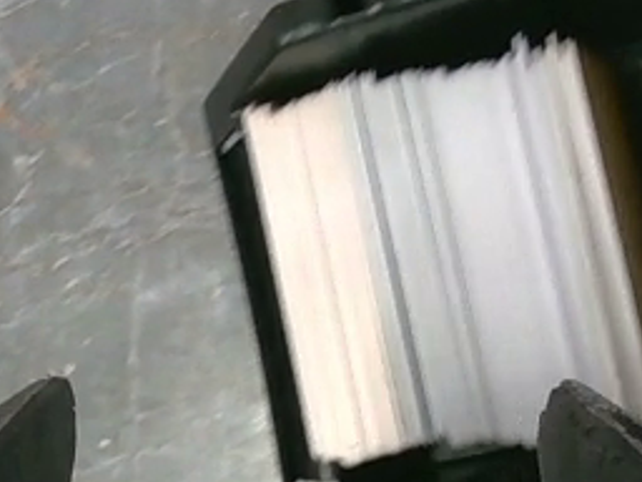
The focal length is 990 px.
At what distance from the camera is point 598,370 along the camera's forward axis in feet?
0.68

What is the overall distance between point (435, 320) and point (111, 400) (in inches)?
5.11

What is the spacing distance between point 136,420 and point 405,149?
0.13 m

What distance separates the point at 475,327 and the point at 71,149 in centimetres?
15.8

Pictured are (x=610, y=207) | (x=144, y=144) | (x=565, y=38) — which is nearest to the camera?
(x=610, y=207)

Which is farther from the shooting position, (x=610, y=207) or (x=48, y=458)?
(x=610, y=207)

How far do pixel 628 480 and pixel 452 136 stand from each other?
0.12 m

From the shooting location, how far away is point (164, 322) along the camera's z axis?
0.30m

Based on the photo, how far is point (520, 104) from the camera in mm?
215

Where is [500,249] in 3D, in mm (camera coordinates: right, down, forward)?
(39, 2, 215)

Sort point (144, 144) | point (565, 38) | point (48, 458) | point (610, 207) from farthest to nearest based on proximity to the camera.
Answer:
point (144, 144)
point (565, 38)
point (610, 207)
point (48, 458)

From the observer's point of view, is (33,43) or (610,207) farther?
(33,43)

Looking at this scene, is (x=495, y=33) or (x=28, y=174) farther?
(x=28, y=174)

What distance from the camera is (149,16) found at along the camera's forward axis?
1.013 feet

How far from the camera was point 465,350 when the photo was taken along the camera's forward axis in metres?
0.22

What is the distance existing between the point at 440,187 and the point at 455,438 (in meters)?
0.06

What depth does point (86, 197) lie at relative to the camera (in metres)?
0.31

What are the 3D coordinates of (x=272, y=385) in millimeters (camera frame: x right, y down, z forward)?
(-13, 38, 254)

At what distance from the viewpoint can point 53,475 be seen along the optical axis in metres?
0.14

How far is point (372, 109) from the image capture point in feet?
0.74

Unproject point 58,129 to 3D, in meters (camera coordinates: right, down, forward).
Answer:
(-0.084, -0.036, 0.317)

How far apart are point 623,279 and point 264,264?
0.299 ft

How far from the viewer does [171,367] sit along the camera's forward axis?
30.0cm
